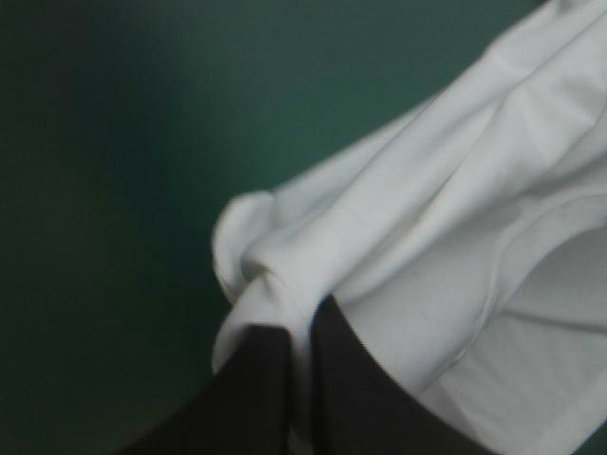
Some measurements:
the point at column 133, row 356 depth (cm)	37.2
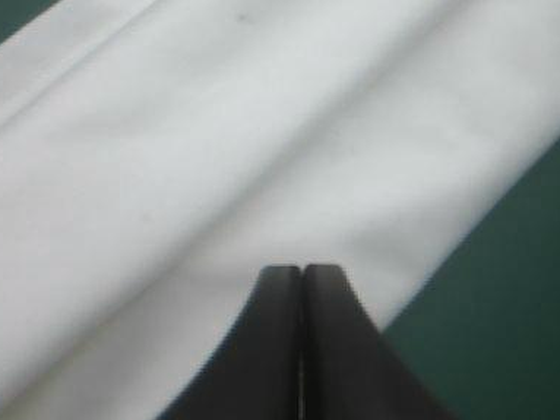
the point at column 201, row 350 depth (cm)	20.9
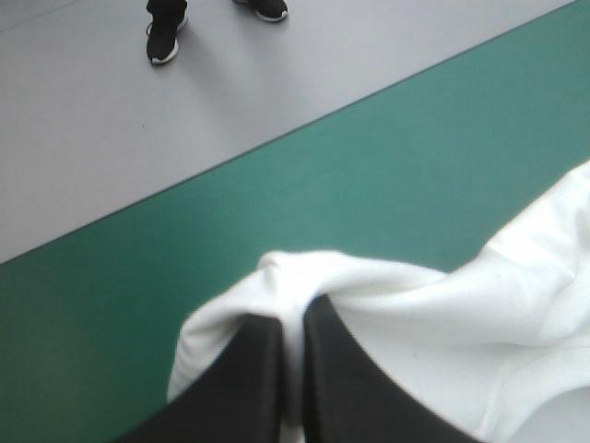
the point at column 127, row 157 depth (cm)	139.9
